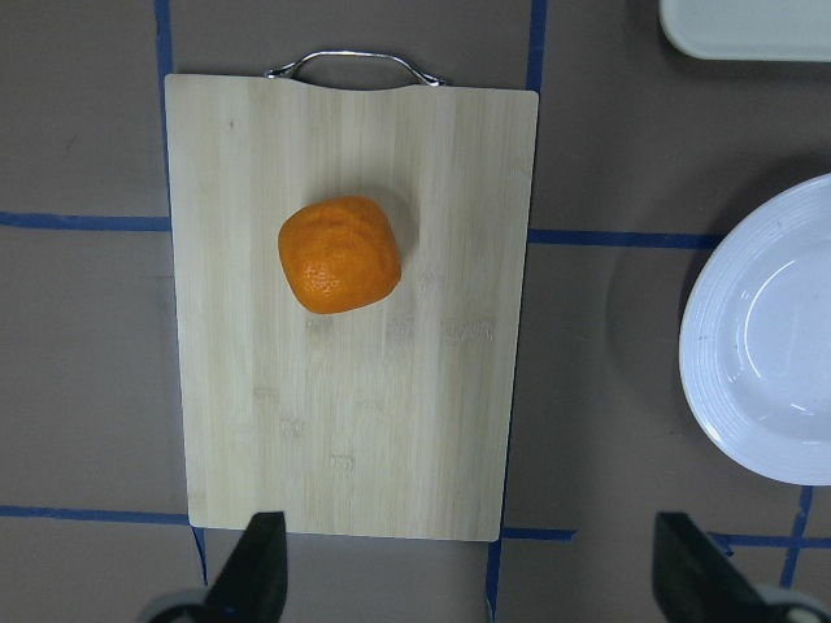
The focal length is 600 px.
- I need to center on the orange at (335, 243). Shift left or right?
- From what I can see, left.
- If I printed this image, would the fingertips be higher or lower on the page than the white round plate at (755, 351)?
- The fingertips are lower in the image.
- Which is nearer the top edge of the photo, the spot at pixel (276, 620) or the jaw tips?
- The jaw tips are nearer the top of the photo than the spot at pixel (276, 620).
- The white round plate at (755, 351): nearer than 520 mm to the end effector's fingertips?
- Yep.
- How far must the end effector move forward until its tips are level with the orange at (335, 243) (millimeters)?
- Something like 197 mm.
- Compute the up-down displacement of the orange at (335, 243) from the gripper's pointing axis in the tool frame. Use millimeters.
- Move 76 mm up.
